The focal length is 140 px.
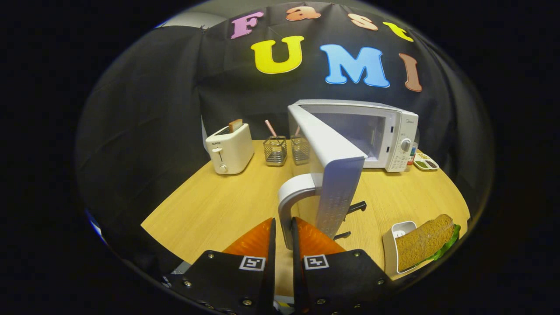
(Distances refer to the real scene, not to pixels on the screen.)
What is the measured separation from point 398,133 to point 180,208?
72.1 centimetres

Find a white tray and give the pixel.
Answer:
(391, 245)

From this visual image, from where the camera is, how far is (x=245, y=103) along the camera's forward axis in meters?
0.742

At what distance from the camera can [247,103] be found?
0.740m

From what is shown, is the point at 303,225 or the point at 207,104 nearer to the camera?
the point at 303,225

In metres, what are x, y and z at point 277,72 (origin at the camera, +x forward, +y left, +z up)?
(0.614, 0.035, 0.551)

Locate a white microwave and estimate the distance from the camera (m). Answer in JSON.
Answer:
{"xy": [385, 135], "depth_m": 0.353}

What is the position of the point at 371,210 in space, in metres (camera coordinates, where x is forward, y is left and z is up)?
(0.283, -0.212, -0.130)

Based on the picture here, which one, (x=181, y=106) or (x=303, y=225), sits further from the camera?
(x=181, y=106)

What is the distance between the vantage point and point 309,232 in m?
0.111

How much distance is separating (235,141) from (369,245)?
1.635 ft

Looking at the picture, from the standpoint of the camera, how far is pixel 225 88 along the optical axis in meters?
0.703

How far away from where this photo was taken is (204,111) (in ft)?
2.645

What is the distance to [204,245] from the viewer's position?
23.5cm

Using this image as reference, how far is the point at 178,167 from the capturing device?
685 millimetres

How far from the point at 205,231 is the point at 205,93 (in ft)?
2.976

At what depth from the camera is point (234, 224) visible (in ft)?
0.972

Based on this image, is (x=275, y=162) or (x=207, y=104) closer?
(x=275, y=162)

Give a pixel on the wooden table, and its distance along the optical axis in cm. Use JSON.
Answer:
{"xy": [210, 205], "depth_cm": 36.2}

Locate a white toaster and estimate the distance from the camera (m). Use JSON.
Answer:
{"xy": [229, 148], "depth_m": 0.443}

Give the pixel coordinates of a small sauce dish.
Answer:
(425, 162)

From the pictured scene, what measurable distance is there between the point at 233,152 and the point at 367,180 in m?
0.441
